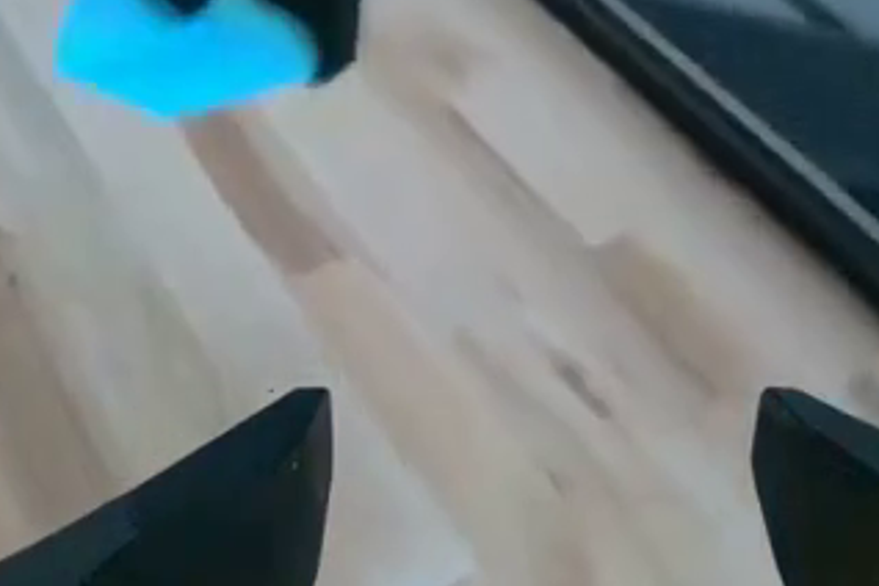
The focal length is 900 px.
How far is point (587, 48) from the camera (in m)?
0.523
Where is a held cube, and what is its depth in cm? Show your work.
Position in the image: (189, 48)
Edges: (58, 28), (316, 52)
Size in the image = sqrt((316 - 58)^2 + (52 - 28)^2) = 259 px
Real size ≈ 4.4 cm
Distance from the camera = focal length * real size / size in the image = 900 * 4.4 / 259 = 15.3 cm
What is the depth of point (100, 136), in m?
0.442
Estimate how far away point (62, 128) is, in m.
0.444
